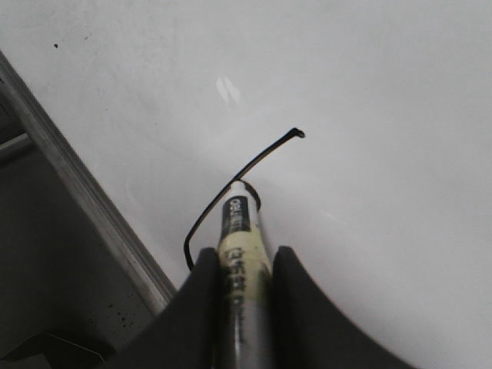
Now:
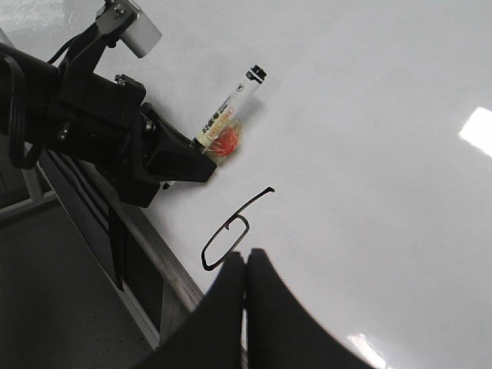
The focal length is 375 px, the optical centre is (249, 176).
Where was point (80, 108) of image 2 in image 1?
moved
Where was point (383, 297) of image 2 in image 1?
out of view
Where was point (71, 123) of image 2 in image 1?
moved
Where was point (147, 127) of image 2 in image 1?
moved
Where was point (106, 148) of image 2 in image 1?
moved
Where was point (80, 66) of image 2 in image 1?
moved
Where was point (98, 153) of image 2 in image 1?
moved
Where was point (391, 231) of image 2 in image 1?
out of view
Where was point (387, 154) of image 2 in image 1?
out of view
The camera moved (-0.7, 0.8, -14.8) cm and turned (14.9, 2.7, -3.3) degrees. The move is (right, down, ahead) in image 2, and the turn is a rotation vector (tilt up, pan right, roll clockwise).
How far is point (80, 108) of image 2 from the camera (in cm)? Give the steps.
Match in image 1: it moved, so can't triangulate
Depth by eye: about 27.6 cm
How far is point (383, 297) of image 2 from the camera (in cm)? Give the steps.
Match in image 1: out of view, so can't triangulate
Depth by eye: about 27.3 cm
